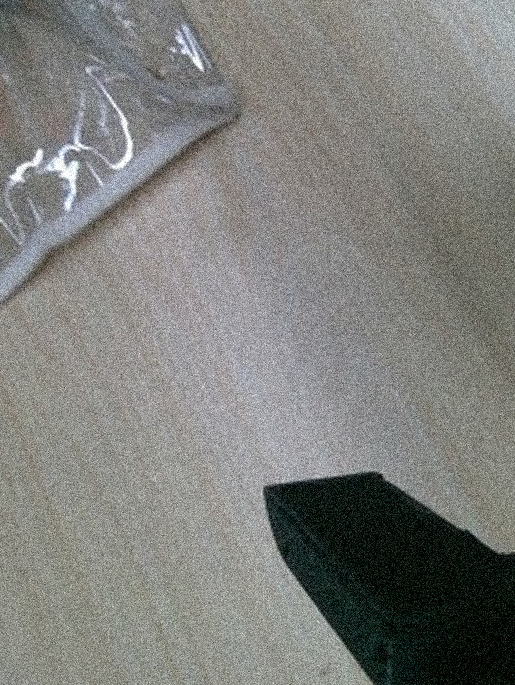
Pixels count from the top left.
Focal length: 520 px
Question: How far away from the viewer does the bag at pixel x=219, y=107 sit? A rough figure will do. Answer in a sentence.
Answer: I'd estimate 19 cm.

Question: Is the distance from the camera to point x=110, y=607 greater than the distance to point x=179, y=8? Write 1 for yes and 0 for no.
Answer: 1

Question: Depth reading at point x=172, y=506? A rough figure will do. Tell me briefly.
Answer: Depth: 22 cm.

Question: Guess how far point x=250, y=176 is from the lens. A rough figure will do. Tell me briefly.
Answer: About 19 cm.

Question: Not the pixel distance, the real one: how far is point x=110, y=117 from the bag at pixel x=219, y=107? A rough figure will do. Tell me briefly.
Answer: approx 5 cm

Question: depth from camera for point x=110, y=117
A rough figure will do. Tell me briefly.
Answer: 21 cm or so.

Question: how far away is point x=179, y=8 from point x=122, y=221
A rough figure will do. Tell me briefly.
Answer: Around 9 cm.

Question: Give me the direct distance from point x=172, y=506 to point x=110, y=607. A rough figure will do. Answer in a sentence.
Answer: It comes to 6 cm.

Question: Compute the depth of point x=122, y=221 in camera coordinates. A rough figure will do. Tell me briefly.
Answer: Somewhere near 22 cm.

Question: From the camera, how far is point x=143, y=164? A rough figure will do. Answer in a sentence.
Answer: It's about 21 cm away.

